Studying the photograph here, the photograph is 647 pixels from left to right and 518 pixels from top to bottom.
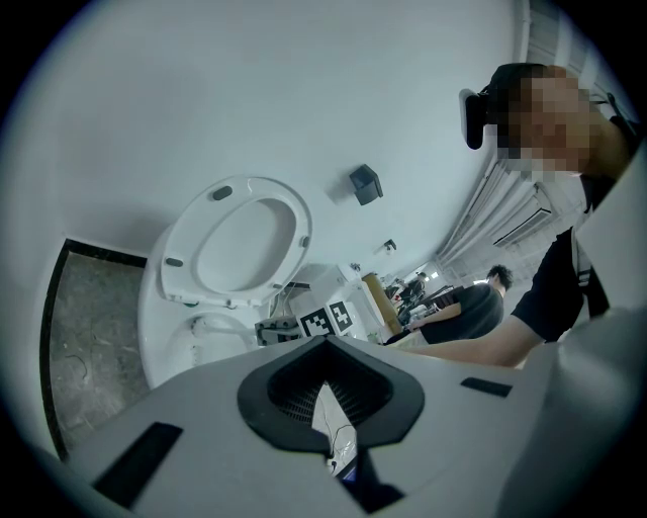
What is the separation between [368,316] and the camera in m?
2.023

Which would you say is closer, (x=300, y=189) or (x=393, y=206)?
(x=300, y=189)

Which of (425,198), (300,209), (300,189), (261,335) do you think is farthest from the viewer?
(425,198)

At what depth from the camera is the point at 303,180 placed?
649 mm

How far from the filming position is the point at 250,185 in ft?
0.930

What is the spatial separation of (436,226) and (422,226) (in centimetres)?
59.1

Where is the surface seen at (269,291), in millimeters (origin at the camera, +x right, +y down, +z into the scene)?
(-192, 128, 524)

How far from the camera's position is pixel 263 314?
554 millimetres

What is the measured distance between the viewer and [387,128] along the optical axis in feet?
1.883

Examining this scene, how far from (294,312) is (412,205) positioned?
1.545 meters

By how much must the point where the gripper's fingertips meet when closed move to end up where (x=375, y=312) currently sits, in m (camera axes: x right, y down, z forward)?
(0.744, 0.745, 1.929)

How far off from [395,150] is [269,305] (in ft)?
3.297

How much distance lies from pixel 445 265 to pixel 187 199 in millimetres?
6796

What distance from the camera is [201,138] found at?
1.053 feet

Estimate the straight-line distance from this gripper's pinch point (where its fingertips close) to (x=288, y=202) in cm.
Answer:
32.2

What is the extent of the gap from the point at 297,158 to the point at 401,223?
1.345 m

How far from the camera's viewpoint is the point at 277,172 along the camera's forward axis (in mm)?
560

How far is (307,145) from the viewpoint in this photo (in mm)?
518

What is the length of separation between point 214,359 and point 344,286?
98.4 cm

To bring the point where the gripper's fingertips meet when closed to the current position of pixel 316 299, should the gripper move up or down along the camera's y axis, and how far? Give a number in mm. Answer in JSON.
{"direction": "down", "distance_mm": 326}

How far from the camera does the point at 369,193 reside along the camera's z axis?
749 millimetres

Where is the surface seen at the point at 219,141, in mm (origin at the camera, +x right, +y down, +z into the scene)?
(-326, -366, 360)

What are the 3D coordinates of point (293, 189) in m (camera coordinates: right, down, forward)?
(-0.070, -0.161, 0.348)

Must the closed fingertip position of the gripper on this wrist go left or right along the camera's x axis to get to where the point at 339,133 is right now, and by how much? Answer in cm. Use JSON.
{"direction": "right", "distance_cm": 5.9}

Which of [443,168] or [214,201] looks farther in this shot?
[443,168]

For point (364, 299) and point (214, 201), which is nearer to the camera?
point (214, 201)

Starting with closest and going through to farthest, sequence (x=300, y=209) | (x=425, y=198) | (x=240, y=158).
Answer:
(x=300, y=209) → (x=240, y=158) → (x=425, y=198)
